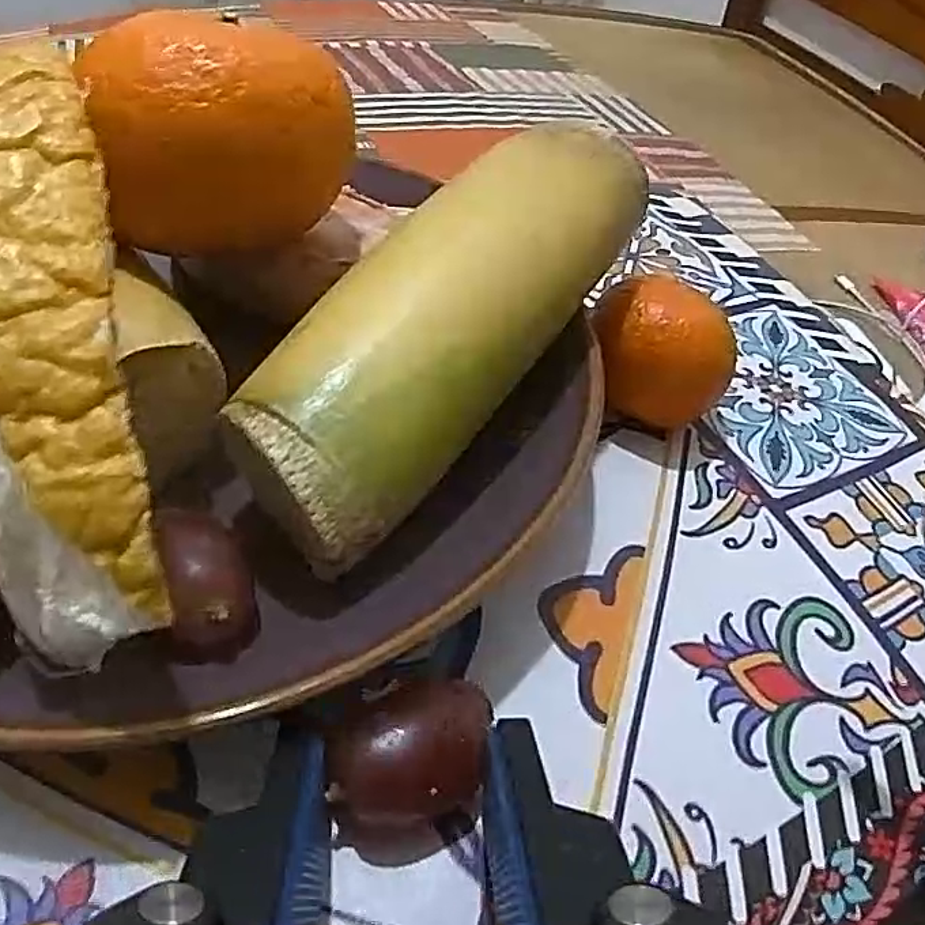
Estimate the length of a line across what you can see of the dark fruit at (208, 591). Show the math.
Real size ≈ 2.2 cm
Edges: (197, 512), (219, 658)
Size in pixels = √((219 − 197)² + (658 − 512)²) = 148 px
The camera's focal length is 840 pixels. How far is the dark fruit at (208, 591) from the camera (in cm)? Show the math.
Depth = focal length × real size / size in pixels = 840 × 2.2 / 148 = 12.5 cm
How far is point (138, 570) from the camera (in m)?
0.09
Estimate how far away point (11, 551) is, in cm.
9.3
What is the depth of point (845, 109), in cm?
111.0
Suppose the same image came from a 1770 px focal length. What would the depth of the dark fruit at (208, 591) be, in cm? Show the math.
Depth = focal length × real size / size in pixels = 1770 × 2.2 / 148 = 26.3 cm
